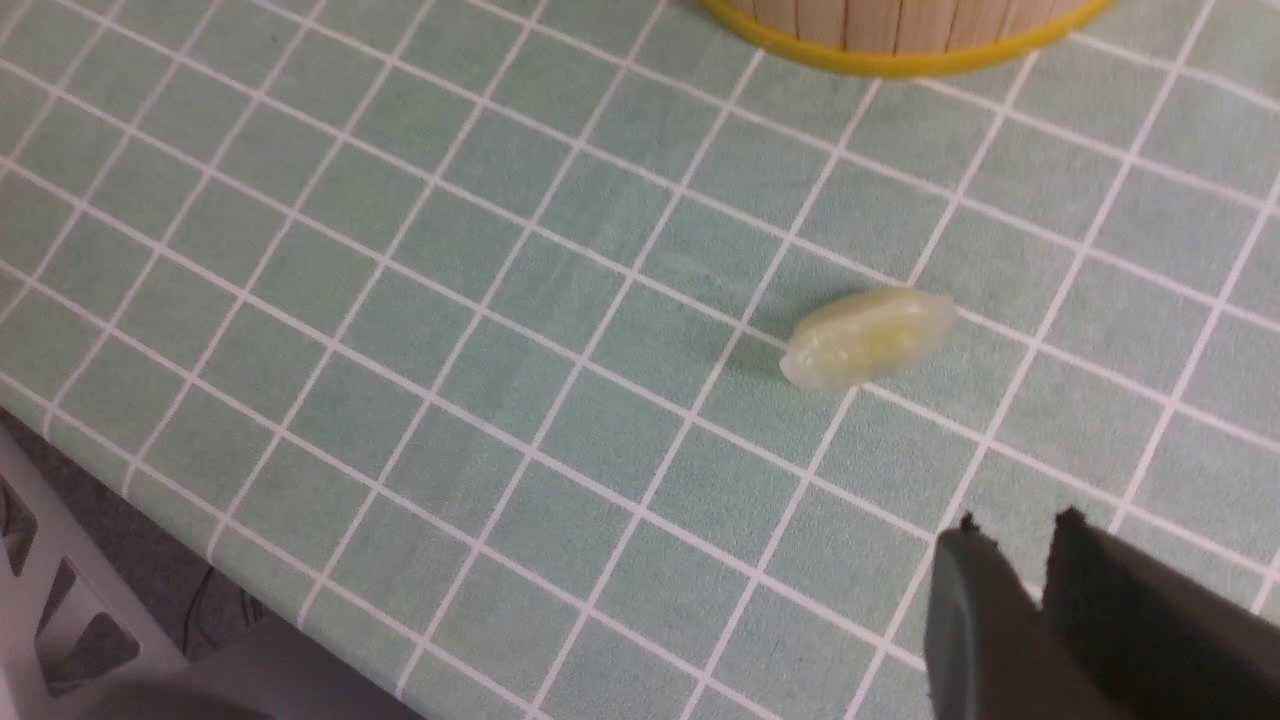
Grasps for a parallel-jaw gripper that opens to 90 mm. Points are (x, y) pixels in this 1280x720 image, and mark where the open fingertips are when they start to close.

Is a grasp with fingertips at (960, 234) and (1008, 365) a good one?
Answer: No

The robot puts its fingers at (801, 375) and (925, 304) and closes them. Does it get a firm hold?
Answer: No

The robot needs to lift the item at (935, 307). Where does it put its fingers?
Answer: [[838, 277], [888, 405]]

